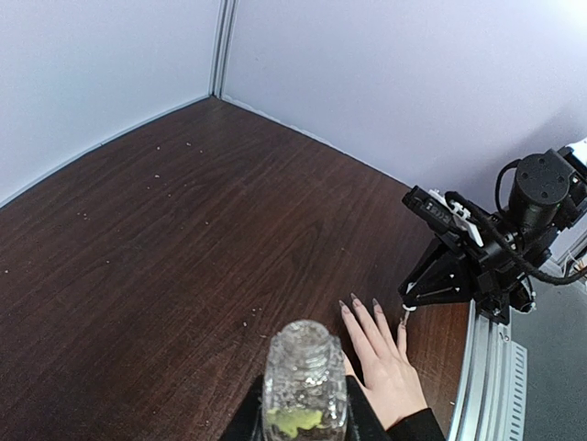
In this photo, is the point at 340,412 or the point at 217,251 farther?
the point at 217,251

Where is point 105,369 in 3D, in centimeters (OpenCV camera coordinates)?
(-19.9, 14.2, 24.9)

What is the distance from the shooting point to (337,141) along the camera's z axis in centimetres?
70.8

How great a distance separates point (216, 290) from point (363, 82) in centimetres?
51.6

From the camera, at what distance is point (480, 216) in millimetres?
278

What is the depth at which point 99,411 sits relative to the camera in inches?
8.62

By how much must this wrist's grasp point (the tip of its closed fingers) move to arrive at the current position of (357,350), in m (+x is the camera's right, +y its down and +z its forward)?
(0.061, 0.080, 0.228)

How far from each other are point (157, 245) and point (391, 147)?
0.52 metres

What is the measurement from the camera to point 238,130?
2.049ft

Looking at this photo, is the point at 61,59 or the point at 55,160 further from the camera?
the point at 55,160

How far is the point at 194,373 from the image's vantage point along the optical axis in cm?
27.8

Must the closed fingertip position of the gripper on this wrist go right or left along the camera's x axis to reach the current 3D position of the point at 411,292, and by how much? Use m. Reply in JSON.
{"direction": "right", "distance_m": 0.124}

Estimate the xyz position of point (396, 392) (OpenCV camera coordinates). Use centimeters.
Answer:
(9.9, 16.8, 28.0)

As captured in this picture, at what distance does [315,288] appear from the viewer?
390mm

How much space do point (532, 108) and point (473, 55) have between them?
0.16 metres

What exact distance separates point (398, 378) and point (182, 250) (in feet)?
0.99

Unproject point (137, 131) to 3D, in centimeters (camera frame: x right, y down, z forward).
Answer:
(-33.2, -19.9, 54.5)

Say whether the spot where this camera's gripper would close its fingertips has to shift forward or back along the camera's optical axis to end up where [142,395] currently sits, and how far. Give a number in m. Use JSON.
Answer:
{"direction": "forward", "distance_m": 0.152}

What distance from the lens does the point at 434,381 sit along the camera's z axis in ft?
1.08

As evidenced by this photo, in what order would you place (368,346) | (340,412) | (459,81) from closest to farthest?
(340,412), (368,346), (459,81)

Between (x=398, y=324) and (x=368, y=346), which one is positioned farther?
(x=398, y=324)

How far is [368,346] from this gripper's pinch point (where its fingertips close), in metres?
0.25

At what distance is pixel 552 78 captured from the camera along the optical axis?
0.41 meters

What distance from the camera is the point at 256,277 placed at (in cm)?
38.1

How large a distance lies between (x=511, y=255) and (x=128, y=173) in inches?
21.78

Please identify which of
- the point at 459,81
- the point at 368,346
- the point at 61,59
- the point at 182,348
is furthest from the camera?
the point at 459,81

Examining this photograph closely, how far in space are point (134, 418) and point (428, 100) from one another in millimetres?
697
